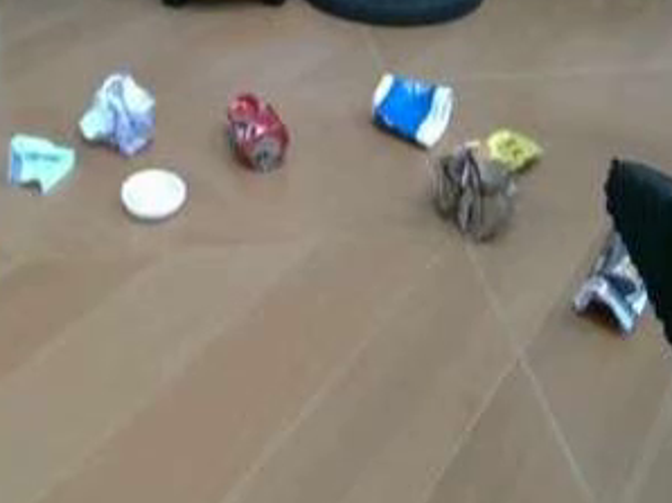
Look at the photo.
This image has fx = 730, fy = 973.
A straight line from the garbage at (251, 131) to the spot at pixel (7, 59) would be 61 centimetres long.
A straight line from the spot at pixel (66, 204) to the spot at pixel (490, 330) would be 59 centimetres long.
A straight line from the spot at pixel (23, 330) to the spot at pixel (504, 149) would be 73 centimetres long.
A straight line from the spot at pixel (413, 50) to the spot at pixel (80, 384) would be 89 centimetres long.
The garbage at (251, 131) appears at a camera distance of 110 centimetres.
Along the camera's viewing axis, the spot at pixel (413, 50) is 144 centimetres out.
